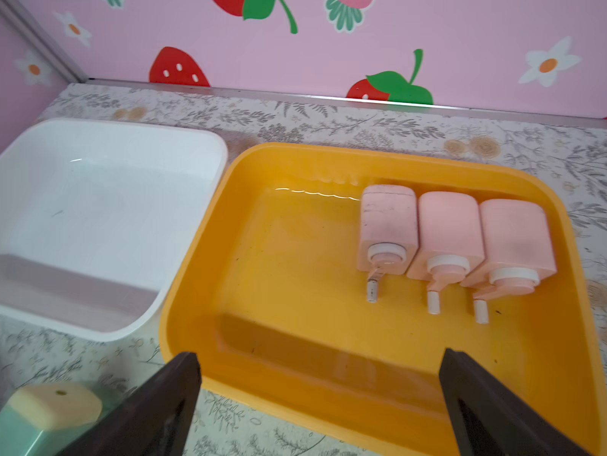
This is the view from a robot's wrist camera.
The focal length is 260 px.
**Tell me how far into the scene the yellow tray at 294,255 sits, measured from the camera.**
approximately 32.6 cm

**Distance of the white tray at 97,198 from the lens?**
approximately 42.7 cm

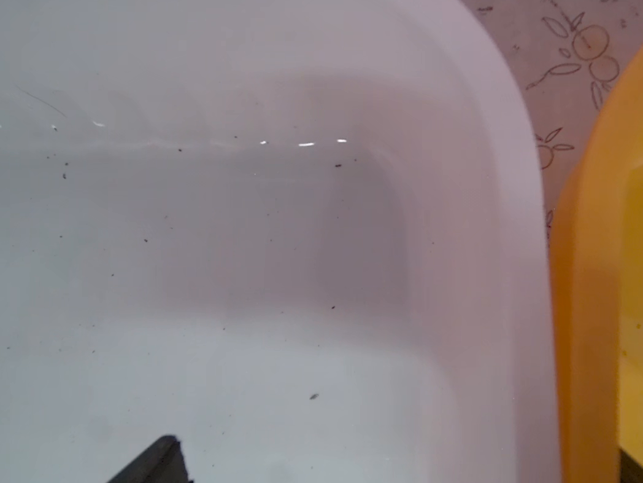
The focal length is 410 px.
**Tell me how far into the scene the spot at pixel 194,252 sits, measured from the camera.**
approximately 15.8 cm

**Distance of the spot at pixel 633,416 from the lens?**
approximately 11.8 cm

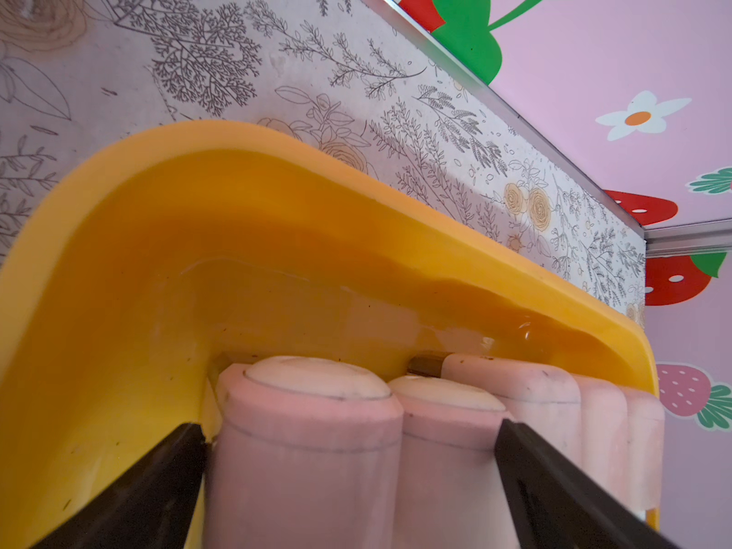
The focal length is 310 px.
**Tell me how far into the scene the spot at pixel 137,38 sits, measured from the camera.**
approximately 13.0 cm

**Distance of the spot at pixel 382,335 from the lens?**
approximately 19.0 cm

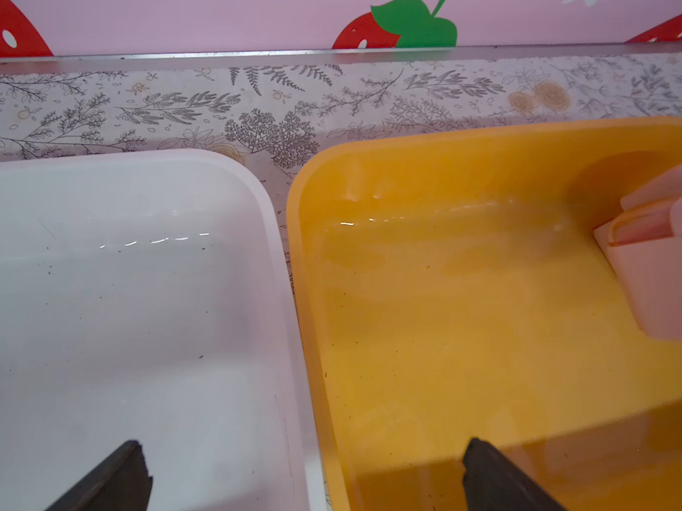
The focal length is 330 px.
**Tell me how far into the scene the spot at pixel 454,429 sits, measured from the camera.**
approximately 23.0 cm

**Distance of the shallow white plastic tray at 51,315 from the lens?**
approximately 20.7 cm

